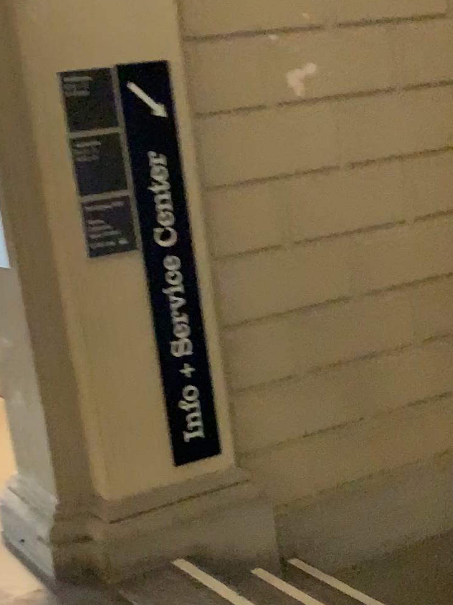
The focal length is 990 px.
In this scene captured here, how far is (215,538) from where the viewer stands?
374 centimetres

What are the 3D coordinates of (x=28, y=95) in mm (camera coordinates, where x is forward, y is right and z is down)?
(3441, -682, -708)

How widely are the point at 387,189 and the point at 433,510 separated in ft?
4.98

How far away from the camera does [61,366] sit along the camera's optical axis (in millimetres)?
3586

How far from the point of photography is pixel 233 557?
3763mm

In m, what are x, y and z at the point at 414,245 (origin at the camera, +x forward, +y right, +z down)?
(4.51, 0.85, -0.25)

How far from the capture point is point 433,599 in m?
3.89

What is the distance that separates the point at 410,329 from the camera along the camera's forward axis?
454 centimetres

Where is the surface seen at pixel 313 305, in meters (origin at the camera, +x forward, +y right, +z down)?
(4.25, 0.37, 0.02)

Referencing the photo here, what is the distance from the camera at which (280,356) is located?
13.7 ft

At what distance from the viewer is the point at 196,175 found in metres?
3.91

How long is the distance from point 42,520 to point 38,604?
45cm

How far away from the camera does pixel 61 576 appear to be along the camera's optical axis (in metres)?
3.63

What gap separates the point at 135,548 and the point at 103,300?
923mm

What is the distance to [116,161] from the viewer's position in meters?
3.61
